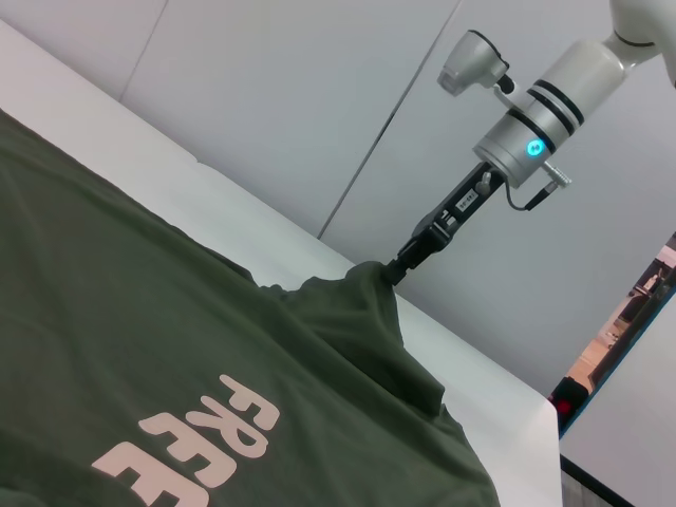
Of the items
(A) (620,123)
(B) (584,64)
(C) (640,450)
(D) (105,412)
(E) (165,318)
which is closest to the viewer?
(D) (105,412)

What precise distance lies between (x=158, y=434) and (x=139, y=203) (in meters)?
0.346

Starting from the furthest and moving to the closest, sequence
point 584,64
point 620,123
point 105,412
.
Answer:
point 620,123 > point 584,64 > point 105,412

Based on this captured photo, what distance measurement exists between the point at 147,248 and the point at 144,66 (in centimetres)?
52.5

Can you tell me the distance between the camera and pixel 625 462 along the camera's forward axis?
225.1 centimetres

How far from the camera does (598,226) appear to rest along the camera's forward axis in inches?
31.86

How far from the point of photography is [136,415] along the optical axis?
339 mm

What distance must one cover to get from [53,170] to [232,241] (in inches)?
7.57

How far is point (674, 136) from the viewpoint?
0.776m

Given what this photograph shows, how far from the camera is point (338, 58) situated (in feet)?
2.885

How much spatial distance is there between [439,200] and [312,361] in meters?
0.441

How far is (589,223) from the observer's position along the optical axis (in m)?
0.811

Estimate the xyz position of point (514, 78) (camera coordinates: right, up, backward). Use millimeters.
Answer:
(233, 226, -819)

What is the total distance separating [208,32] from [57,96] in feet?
0.786

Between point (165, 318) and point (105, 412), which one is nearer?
point (105, 412)

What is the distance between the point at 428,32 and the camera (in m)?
0.843

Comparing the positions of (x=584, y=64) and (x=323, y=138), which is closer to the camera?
(x=584, y=64)

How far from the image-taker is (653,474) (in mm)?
2231

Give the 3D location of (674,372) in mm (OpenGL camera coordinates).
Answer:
(1152, -386, -2180)

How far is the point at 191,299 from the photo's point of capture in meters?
0.491

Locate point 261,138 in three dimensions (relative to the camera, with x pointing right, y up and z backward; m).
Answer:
(-0.099, 0.170, -0.922)

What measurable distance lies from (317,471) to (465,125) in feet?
1.906

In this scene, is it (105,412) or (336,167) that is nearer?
(105,412)
